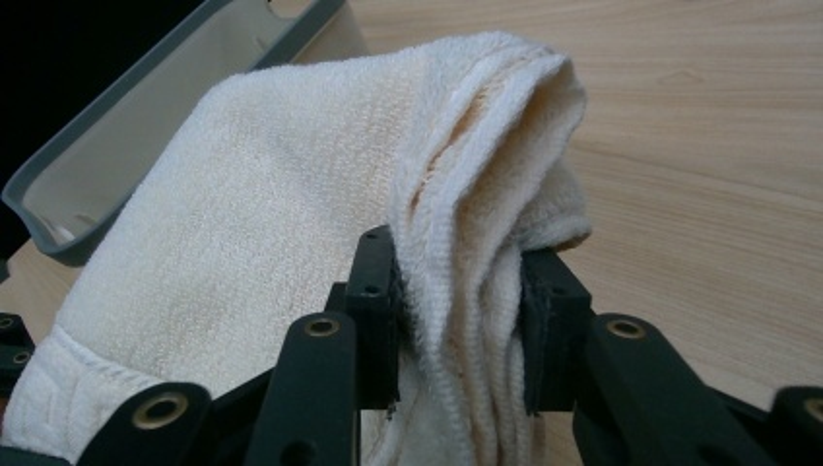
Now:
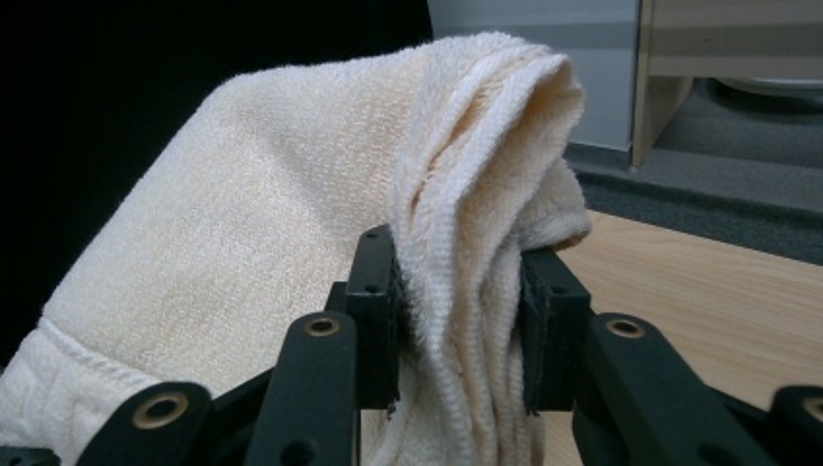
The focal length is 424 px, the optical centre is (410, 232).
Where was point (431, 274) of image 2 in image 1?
moved
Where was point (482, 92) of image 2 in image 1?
moved
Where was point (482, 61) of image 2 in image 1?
moved
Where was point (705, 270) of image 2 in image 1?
out of view
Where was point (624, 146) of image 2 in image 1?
out of view
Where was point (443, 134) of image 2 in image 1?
moved
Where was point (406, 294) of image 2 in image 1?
moved
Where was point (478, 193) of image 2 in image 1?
moved
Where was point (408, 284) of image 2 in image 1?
moved
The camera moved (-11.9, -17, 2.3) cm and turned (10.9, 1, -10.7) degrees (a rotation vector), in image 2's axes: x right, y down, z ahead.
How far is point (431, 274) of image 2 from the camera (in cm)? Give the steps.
Same point in image 1: it moved, so can't triangulate
Depth by eye: about 7.6 cm
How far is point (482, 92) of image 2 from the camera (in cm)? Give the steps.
Same point in image 1: it moved, so can't triangulate
Depth by eye: about 7.6 cm
